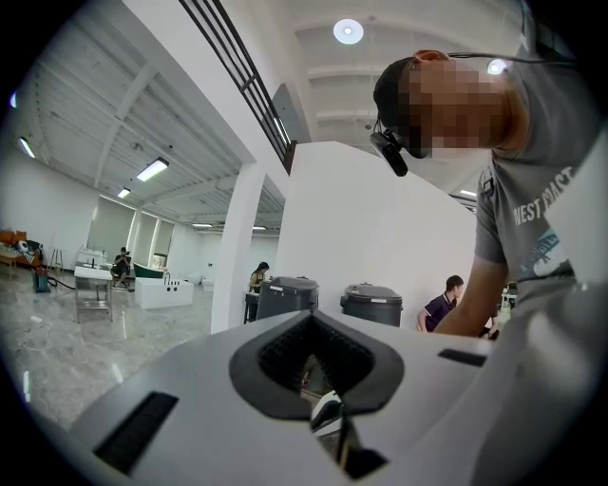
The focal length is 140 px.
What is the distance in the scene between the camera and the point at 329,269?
2.07 m

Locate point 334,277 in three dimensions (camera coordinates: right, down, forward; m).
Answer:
(0.428, 0.514, 2.029)

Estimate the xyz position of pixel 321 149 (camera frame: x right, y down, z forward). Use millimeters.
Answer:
(319, -1829, 2528)

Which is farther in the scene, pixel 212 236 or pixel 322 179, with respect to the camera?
pixel 212 236

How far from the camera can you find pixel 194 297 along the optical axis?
3897 millimetres

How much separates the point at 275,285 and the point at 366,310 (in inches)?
32.97

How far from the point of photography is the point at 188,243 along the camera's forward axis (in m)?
5.71

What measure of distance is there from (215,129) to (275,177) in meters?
1.07

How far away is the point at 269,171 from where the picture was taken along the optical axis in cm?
183.0

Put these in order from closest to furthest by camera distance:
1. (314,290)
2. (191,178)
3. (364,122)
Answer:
(314,290)
(191,178)
(364,122)

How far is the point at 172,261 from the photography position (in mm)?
4929

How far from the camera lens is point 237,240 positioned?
1.36 m

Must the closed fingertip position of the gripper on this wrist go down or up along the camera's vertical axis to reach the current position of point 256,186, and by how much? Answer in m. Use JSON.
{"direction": "up", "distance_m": 0.717}

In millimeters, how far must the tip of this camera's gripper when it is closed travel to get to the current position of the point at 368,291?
1383

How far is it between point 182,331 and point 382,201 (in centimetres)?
417.6

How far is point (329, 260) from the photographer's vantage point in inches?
82.42

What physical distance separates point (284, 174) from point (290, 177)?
0.25 meters

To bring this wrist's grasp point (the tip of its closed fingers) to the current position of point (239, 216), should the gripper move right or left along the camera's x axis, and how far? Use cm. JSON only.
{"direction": "left", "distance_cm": 69.3}

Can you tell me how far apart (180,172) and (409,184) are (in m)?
4.16

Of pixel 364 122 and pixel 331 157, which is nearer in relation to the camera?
pixel 331 157

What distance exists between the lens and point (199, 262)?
601.7 centimetres

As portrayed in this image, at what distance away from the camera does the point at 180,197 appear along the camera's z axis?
309.2 centimetres

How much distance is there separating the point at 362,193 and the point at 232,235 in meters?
2.00

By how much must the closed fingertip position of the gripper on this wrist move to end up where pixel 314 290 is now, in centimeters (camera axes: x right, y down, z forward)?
(9.1, 45.0, 132.8)

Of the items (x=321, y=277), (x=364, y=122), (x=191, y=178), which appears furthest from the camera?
(x=364, y=122)

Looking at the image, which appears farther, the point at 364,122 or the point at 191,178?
the point at 364,122

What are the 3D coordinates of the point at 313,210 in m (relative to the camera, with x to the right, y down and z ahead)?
(0.141, -0.525, 2.302)
